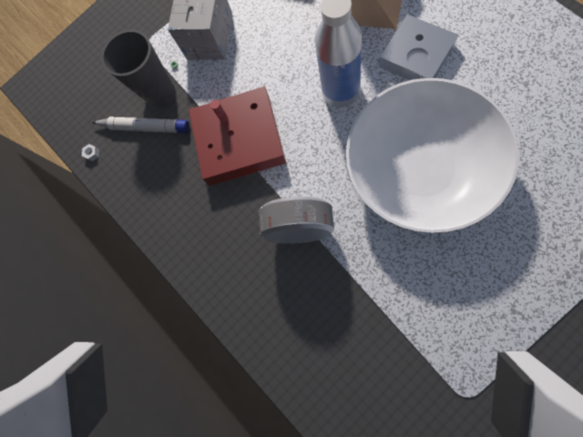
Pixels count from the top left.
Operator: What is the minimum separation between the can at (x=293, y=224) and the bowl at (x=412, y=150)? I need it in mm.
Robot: 32 mm
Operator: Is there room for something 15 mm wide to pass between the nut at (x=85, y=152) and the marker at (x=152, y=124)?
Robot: Yes
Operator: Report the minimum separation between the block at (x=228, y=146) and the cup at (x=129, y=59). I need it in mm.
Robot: 46 mm
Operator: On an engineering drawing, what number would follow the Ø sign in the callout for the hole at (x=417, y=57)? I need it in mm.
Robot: 28 mm
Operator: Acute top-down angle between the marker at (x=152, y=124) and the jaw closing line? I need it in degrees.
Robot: 6 deg
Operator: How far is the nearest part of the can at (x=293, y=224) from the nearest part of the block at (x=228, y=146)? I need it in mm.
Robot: 68 mm
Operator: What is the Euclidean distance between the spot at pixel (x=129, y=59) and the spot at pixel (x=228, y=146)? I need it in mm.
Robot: 181 mm
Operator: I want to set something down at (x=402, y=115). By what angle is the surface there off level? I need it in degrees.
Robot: 42 deg
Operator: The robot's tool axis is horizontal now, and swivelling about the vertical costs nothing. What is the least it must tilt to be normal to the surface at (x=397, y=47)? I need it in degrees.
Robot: 90 deg
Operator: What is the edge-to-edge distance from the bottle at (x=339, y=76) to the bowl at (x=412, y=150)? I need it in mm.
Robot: 34 mm
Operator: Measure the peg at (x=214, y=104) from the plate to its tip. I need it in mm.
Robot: 37 mm
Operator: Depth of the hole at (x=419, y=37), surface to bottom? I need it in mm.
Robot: 11 mm
